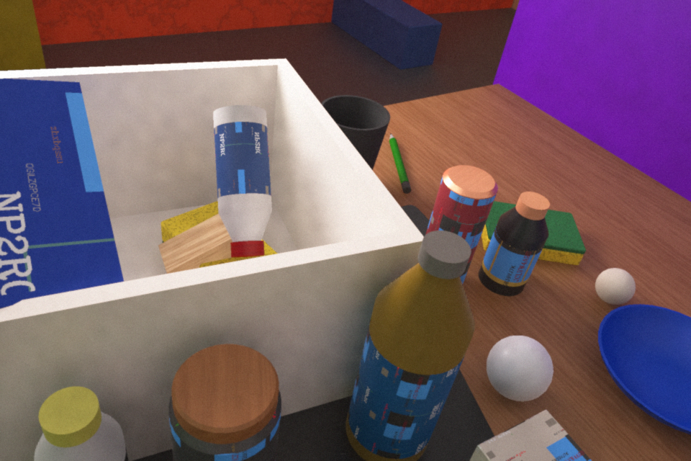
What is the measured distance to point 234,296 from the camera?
360 millimetres

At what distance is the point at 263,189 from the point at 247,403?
0.232 m

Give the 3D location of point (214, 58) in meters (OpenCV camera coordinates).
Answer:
(-0.593, -0.774, 2.600)

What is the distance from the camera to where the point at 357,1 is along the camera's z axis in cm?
291.6

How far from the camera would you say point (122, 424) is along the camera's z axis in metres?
0.395

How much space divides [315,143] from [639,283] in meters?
0.420

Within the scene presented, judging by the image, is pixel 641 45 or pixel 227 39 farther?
pixel 227 39

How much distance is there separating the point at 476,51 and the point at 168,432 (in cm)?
303.3

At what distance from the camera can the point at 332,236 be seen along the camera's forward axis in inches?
20.72

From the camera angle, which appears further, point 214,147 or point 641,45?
point 641,45

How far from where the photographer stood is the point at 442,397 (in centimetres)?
40.4

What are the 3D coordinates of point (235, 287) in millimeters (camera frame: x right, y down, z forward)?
(-68, 35, 355)

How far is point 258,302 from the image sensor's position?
14.67 inches

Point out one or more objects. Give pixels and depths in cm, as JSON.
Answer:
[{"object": "jar", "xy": [225, 406], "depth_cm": 32.2}, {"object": "ball", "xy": [520, 368], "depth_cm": 48.4}]

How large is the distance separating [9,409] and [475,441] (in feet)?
1.124

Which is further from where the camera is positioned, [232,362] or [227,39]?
[227,39]

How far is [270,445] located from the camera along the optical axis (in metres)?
0.345

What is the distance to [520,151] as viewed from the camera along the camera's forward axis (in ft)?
2.874
